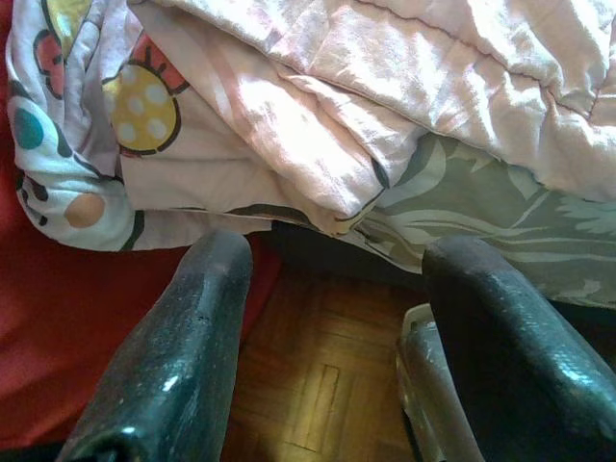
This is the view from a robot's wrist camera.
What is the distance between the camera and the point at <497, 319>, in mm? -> 66 mm
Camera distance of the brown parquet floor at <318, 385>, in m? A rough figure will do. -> 0.61 m
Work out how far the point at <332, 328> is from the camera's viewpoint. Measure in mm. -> 642 mm
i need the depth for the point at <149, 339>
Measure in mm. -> 60 mm
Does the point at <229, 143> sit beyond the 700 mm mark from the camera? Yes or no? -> no
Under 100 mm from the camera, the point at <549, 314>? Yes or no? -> yes
